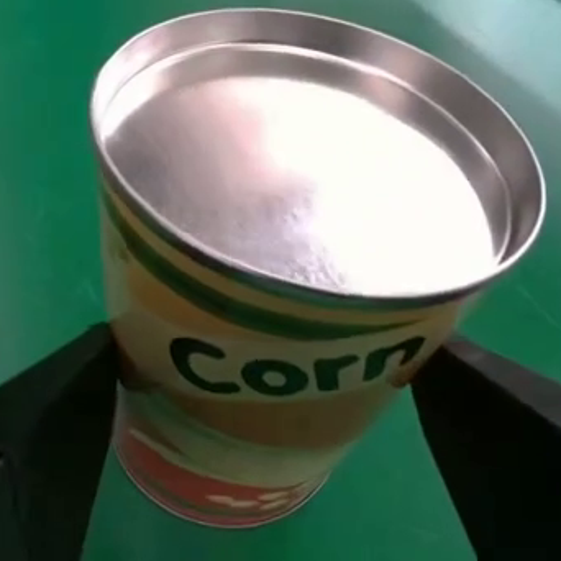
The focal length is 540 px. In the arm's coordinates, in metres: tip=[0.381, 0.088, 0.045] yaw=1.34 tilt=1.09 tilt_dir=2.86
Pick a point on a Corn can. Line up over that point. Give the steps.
Corn can: pixel (314, 184)
Spot straight below the gripper: (278, 351)
Offset right in the image ≈ -0.001 m
Offset up in the image ≈ 0.004 m
Image right, in the arm's axes = (cos(yaw), sin(yaw)) = (cos(1.34), sin(1.34)) = (0.229, 0.973)
Image up, in the arm's axes = (-sin(yaw), cos(yaw)) = (-0.973, 0.229)
Move = offset right · image right + offset up · image up = -0.001 · (0.229, 0.973) + 0.004 · (-0.973, 0.229) = (-0.004, 0.000) m
Target = tip + move = (0.381, 0.088) + (-0.004, 0.000) = (0.377, 0.088) m
Distance to move = √((-0.004)² + 0.000²) = 0.004 m
Lined up before the move (within 0.02 m)? 0.004 < 0.02, so yes
